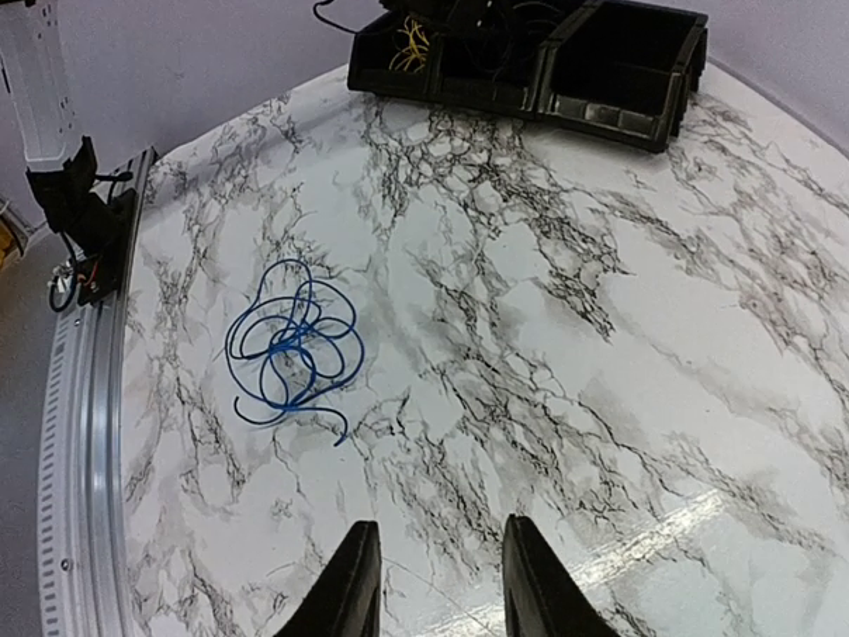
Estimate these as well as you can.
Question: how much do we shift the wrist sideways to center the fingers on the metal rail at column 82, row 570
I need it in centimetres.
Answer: It comes to 28.7 centimetres left.

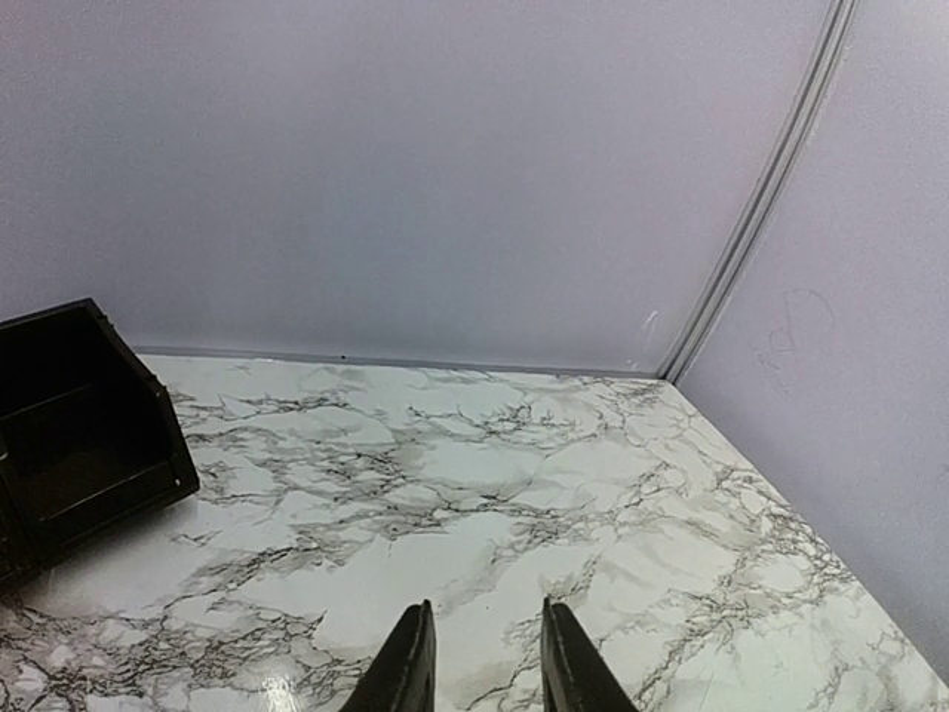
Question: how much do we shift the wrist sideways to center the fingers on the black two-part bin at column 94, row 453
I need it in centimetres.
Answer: It comes to 29.0 centimetres left.

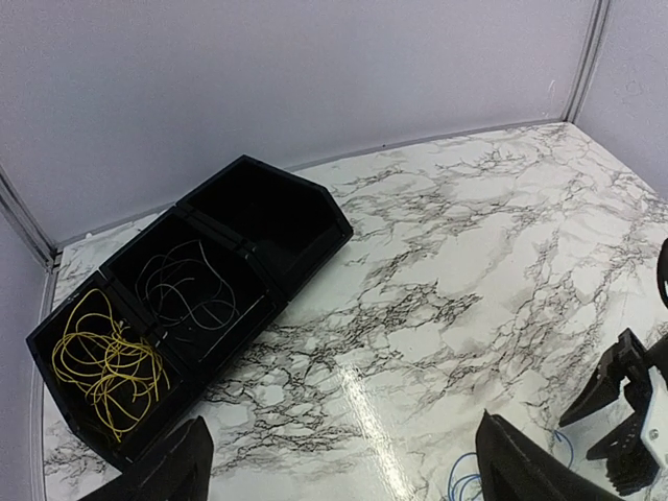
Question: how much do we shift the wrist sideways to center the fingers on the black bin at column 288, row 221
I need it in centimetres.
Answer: It comes to 7.3 centimetres left.

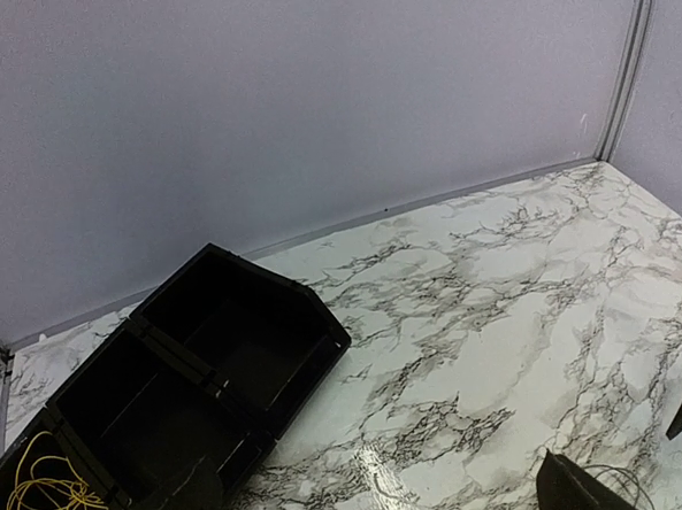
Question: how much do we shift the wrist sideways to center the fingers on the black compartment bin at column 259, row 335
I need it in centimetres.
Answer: It comes to 12.7 centimetres left.

